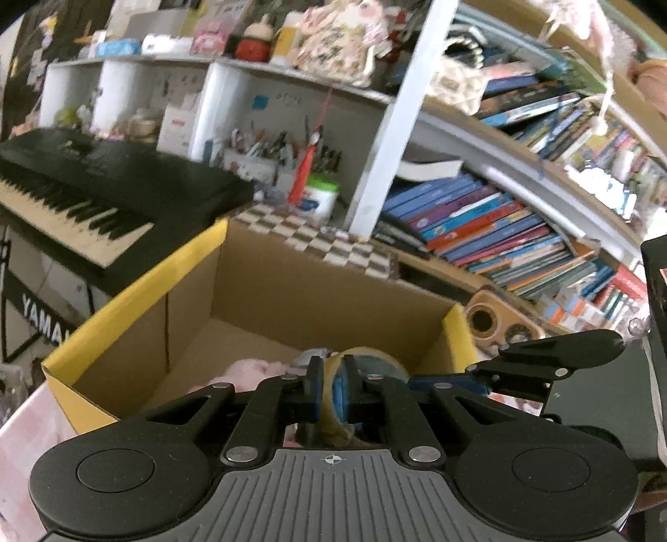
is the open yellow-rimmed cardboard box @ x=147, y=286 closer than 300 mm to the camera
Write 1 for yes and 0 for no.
1

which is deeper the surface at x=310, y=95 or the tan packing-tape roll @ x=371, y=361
surface at x=310, y=95

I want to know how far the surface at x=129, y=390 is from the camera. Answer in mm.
175

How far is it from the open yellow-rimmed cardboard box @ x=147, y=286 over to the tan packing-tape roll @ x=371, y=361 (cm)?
17.5

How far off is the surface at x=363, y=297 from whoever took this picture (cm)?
29.0

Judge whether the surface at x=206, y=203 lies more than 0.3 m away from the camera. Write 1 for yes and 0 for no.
1

